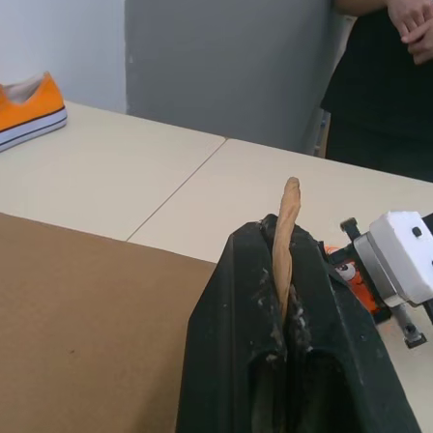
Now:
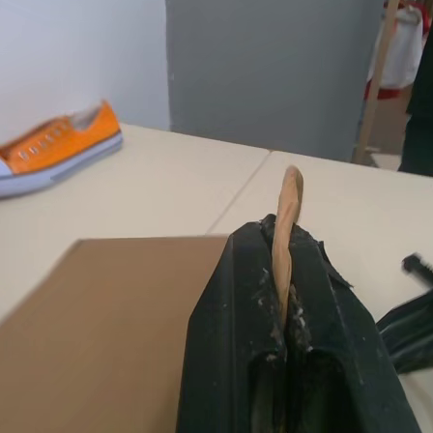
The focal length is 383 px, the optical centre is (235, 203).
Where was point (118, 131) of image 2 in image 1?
[62, 108]
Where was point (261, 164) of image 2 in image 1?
[215, 151]
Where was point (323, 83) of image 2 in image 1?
[286, 76]
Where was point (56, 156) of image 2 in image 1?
out of view
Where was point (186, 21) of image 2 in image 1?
[146, 0]
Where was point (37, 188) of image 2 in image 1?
out of view
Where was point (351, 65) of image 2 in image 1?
[315, 59]
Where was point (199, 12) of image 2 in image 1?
out of view
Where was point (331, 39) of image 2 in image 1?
[296, 30]
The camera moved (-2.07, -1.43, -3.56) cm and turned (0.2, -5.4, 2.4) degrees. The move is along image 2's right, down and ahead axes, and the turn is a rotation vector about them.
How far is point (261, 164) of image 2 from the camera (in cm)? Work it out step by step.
In image 1: (215, 151)
Lens distortion: small
Without the rotation = (215, 151) rotated by (-0.2, 5.4, -2.4) degrees = (249, 153)
Disparity in x = 249 − 261 = -12 px
Pixels from centre = 249 − 235 = 14 px
Depth = (focal length × move right − pixels from centre × move ahead) ÷ disparity = (383 × (-2.07) − 14 × (-3.56)) ÷ (-12) = (-792.81 − (-49.84)) ÷ (-12) = -742.97 ÷ (-12) = 61.9 cm
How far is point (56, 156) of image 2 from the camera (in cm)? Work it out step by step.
In image 1: out of view, so can't triangulate
Estimated depth ≈ 55.6 cm
